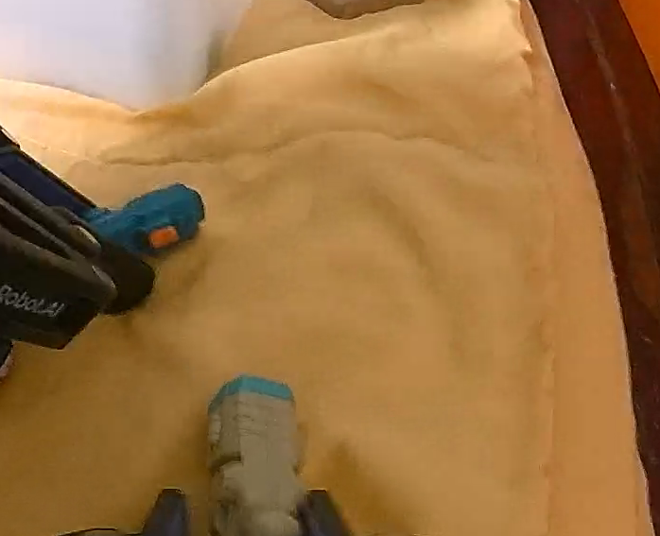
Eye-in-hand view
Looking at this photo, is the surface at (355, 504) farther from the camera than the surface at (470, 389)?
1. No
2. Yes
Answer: 1
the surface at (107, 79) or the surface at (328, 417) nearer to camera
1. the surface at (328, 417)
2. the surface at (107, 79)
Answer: 1
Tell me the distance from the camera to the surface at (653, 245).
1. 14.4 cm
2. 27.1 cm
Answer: 2
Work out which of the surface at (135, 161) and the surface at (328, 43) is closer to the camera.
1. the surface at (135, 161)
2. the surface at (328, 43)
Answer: 1
